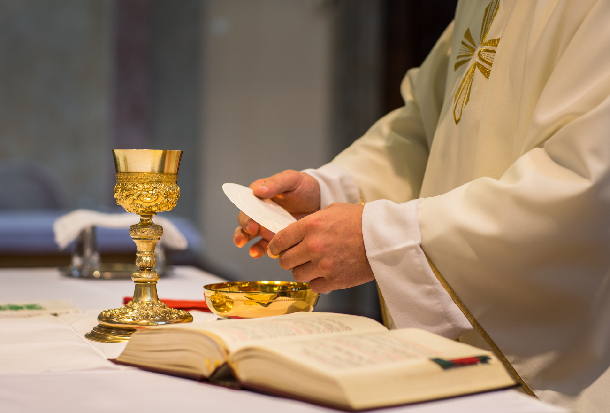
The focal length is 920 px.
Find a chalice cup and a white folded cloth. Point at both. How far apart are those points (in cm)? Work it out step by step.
Chalice cup: pixel (143, 200), depth ≈ 100.9 cm
White folded cloth: pixel (111, 221), depth ≈ 168.3 cm
Offset in the image plane ≈ 17.9 cm
Depth offset = 168.3 − 100.9 = 67.4 cm
Straight-line distance = √(offset in the image plane² + depth offset²) = √(17.9² + 67.4²) = 69.7 cm
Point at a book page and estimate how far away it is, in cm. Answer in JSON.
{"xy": [372, 351], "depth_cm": 80.4}
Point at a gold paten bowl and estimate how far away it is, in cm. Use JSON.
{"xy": [259, 298], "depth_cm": 102.9}
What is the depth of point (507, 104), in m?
1.142
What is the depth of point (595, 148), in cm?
94.6
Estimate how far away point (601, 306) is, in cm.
99.4
